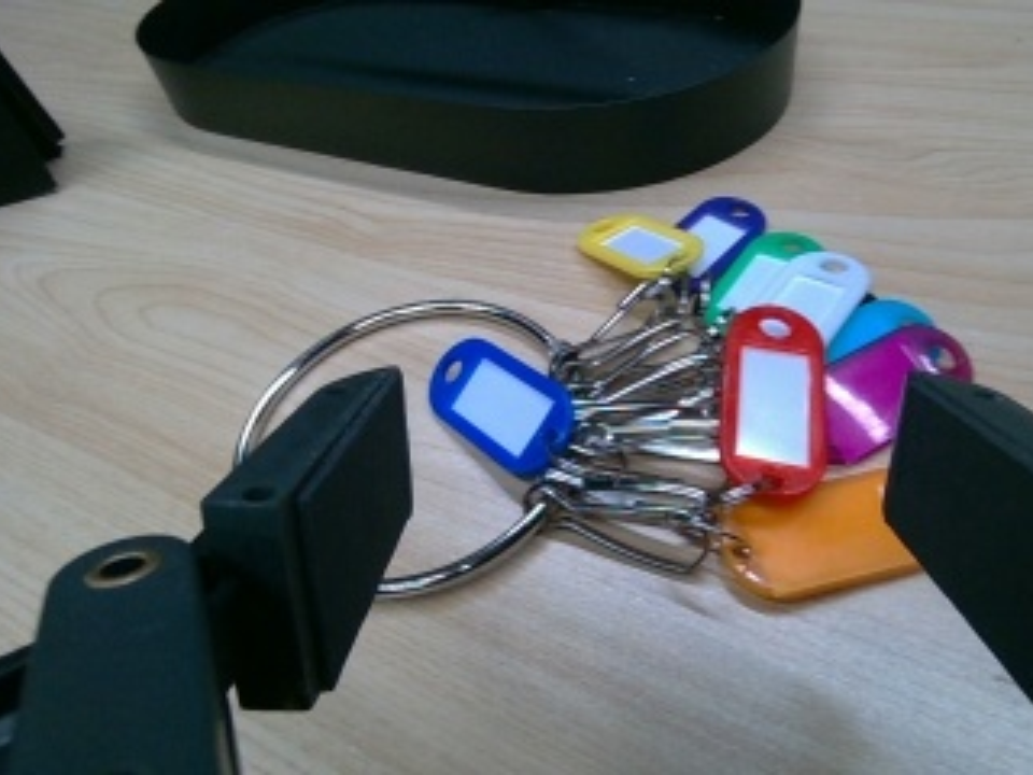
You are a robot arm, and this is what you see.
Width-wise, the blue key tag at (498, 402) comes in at 21 millimetres.
